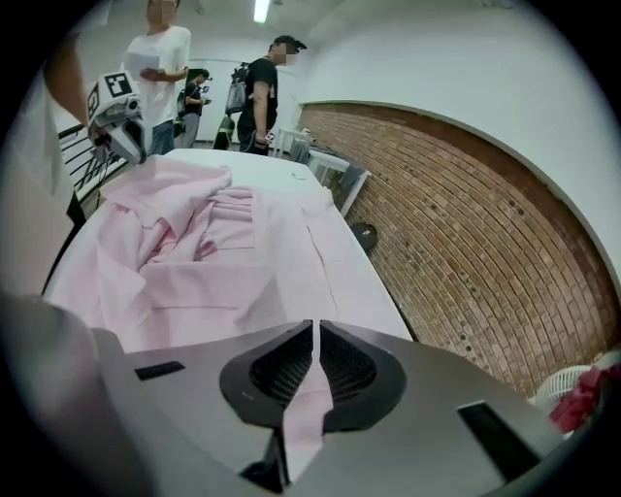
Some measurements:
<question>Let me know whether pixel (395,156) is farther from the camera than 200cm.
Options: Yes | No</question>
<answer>No</answer>
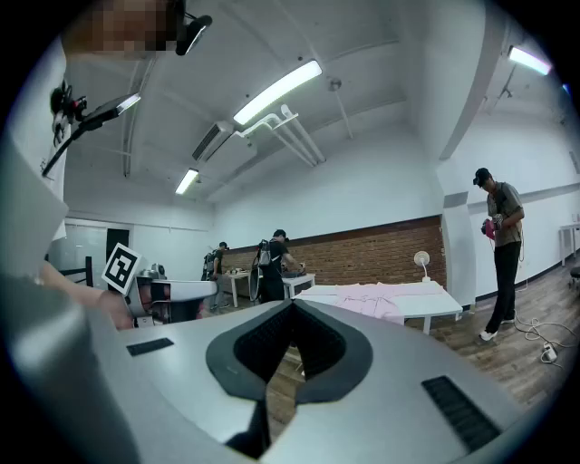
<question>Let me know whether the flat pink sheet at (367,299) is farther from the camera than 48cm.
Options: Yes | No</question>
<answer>Yes</answer>
